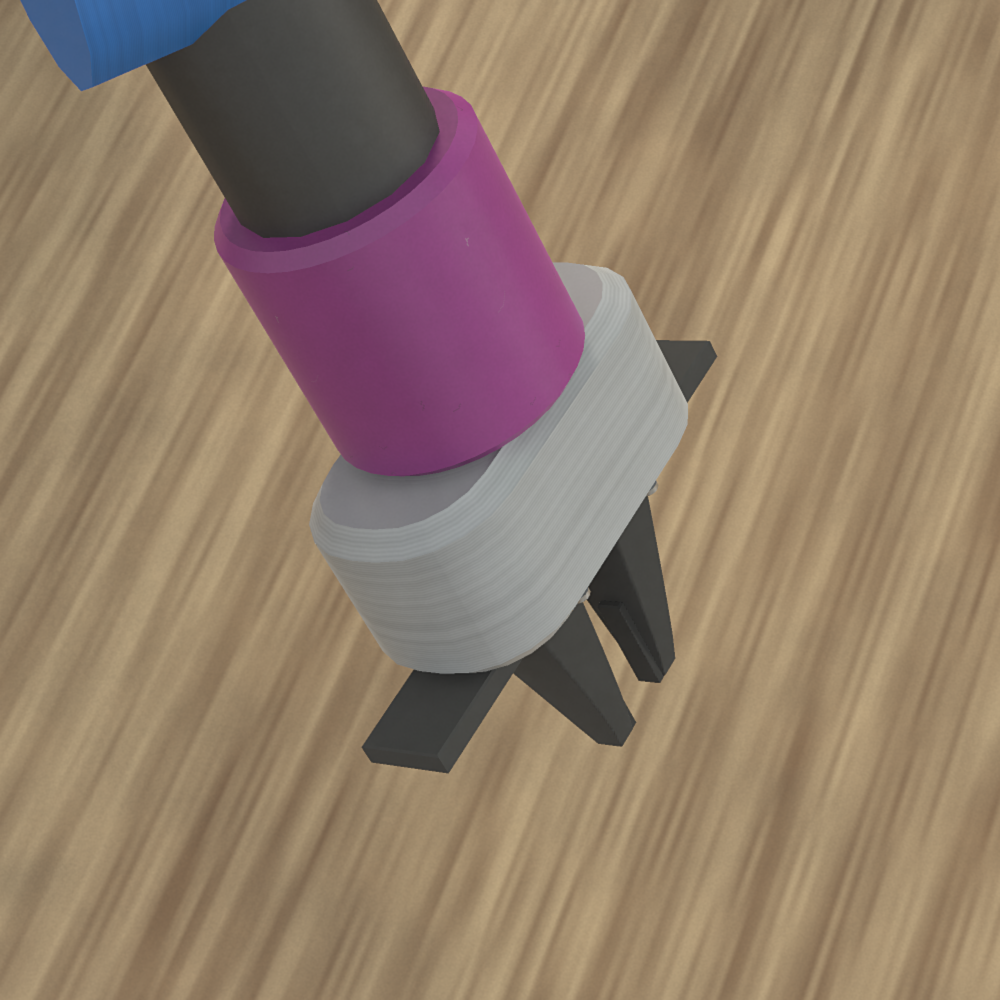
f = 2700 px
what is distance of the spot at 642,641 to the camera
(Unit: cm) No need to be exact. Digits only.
64
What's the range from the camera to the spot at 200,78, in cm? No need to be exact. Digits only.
52
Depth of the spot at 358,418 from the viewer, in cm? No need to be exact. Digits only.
56
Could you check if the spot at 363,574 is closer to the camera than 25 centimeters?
No
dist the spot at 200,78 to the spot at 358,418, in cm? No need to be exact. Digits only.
8
